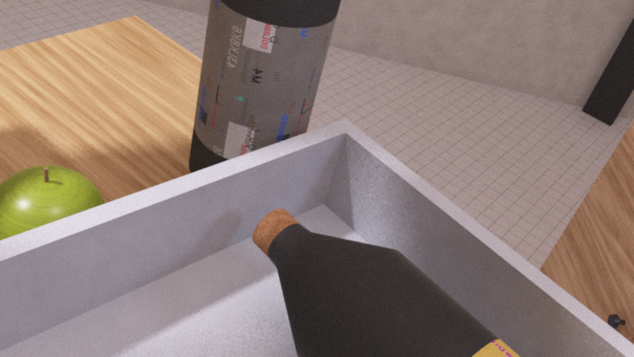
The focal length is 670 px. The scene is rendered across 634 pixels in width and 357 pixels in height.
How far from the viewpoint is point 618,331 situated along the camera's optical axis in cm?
134.4

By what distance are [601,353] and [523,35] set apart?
2.536m

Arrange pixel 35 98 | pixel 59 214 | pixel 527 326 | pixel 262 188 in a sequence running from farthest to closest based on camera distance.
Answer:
1. pixel 35 98
2. pixel 262 188
3. pixel 527 326
4. pixel 59 214

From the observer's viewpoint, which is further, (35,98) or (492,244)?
(35,98)

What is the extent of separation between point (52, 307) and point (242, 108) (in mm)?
179

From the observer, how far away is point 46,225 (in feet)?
1.193

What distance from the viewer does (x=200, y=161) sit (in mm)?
518

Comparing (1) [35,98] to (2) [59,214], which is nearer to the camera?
(2) [59,214]

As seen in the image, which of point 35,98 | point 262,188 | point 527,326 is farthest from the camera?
point 35,98

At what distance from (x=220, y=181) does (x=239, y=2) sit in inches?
4.52

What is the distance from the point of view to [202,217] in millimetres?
437

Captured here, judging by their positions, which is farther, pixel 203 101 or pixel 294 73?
pixel 203 101

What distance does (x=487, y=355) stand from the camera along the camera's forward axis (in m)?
0.342

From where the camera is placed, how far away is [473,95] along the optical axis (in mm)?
2782

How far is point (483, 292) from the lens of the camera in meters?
0.448

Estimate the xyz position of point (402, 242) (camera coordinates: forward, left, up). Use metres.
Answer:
(0.490, -0.063, -0.047)

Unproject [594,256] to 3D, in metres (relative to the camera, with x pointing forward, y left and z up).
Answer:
(1.477, -0.611, -0.171)

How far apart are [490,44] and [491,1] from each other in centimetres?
18.9

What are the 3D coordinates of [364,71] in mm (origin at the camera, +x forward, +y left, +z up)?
(2735, -192, 438)

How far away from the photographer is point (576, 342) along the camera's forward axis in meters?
0.407

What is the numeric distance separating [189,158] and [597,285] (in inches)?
45.91

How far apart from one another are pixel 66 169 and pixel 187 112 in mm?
194

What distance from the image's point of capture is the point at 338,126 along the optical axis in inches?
19.80
